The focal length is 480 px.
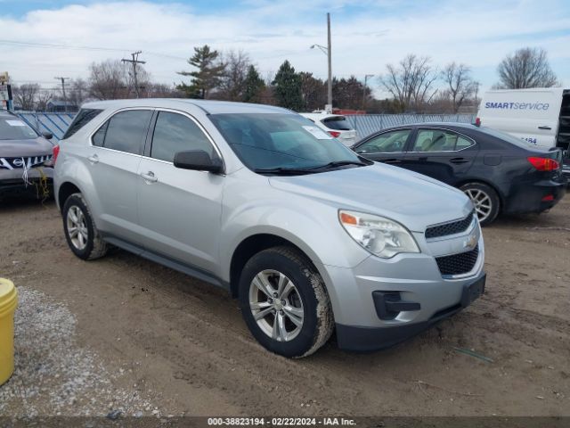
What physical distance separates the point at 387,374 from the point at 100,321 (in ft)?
7.69

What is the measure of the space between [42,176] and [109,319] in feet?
16.2

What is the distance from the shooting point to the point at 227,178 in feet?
11.7

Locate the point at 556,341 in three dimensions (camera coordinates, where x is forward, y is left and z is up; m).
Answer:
(3.67, -2.08, -0.97)

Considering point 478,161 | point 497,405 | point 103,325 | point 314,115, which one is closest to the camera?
point 497,405

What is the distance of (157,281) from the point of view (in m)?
4.86

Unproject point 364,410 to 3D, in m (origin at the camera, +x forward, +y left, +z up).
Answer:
(2.87, -0.48, -1.18)

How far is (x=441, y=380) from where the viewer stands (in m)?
3.18

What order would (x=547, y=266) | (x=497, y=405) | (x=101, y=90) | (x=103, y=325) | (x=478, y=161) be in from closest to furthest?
(x=497, y=405) → (x=103, y=325) → (x=547, y=266) → (x=478, y=161) → (x=101, y=90)

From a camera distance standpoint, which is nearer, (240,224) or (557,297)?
(240,224)

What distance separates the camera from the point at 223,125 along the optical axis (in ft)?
12.8

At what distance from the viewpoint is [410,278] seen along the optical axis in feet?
9.47

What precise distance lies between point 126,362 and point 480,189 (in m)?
5.56

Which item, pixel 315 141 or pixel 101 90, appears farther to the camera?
pixel 101 90

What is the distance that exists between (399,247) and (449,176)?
4.71 metres

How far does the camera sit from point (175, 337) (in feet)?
12.2

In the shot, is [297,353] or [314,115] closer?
[297,353]

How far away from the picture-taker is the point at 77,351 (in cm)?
346

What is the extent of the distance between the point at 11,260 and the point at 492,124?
9.81 meters

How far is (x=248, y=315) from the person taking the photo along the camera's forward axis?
138 inches

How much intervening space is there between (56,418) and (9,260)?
338 centimetres

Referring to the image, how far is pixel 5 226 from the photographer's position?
23.0 ft

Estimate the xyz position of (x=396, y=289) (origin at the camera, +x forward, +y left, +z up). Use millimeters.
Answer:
(2871, -670, -451)
